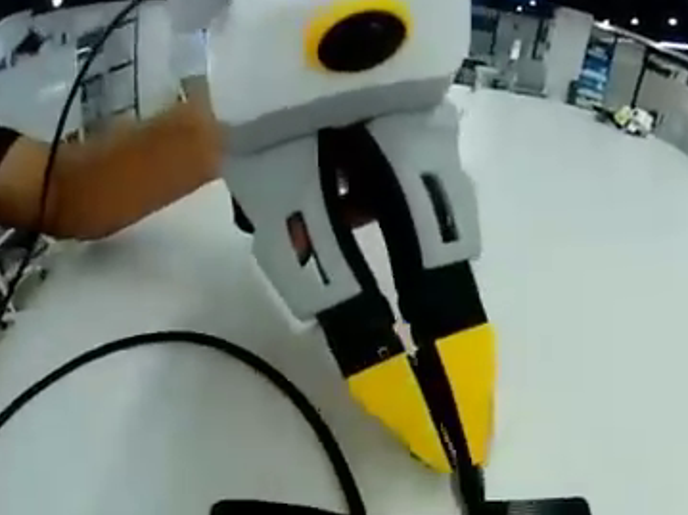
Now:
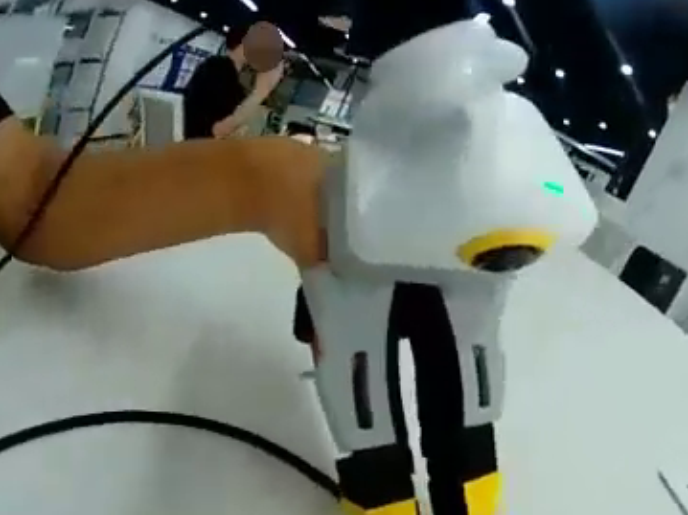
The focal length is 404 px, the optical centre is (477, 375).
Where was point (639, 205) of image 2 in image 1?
out of view
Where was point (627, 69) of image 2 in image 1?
out of view
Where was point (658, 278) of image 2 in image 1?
out of view
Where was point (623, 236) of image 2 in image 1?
out of view
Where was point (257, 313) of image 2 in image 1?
hidden
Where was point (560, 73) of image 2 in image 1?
out of view
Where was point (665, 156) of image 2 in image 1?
out of view
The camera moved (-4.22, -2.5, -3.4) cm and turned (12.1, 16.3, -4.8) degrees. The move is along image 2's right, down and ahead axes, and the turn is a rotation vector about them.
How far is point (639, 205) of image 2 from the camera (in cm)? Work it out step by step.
In image 1: out of view, so can't triangulate
Depth by eye ≈ 290.8 cm
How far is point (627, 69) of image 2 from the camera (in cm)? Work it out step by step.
In image 1: out of view, so can't triangulate
Depth by eye ≈ 304.4 cm
